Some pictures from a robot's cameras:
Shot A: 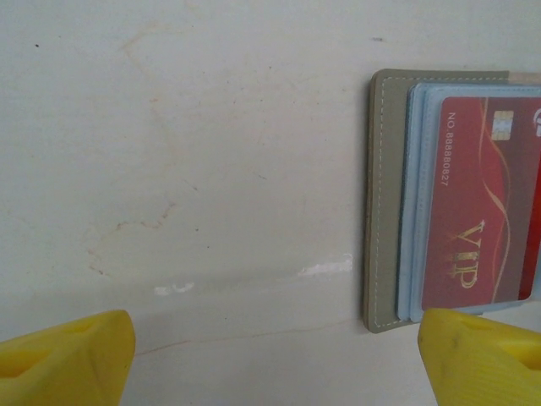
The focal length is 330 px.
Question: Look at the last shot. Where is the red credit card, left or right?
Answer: right

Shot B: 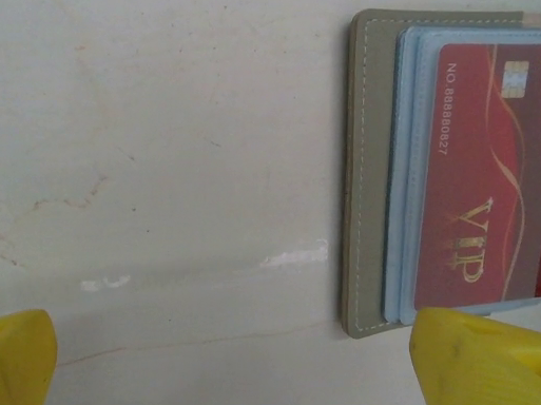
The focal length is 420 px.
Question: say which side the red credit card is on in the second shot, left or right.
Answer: right

